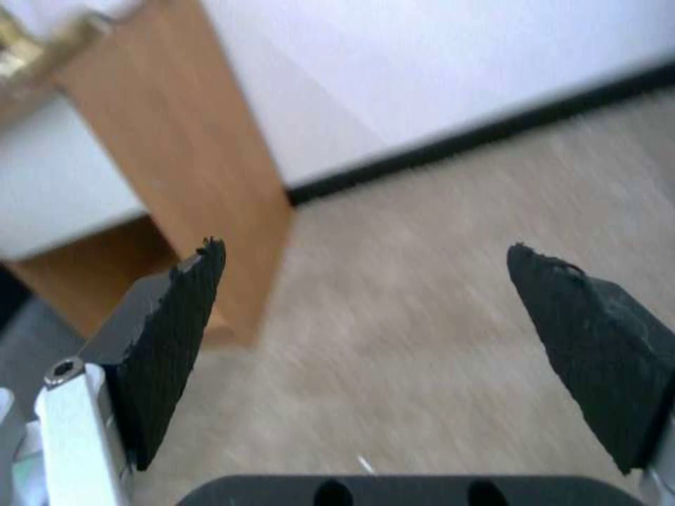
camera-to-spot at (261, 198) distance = 74.5 cm
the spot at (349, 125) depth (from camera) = 73.5 cm
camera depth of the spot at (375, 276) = 63.2 cm
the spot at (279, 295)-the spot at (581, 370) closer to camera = the spot at (581, 370)
